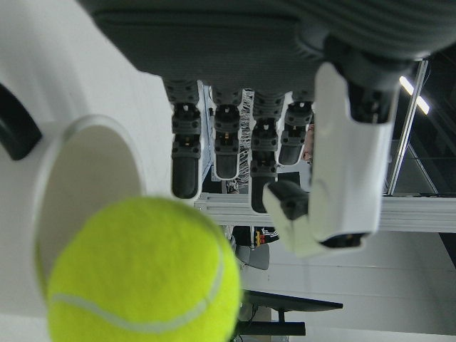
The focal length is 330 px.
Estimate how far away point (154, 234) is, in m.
0.110
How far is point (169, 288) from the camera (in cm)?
10.4
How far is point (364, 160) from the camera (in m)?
0.076
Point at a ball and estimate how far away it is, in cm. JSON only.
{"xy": [147, 273], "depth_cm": 10.3}
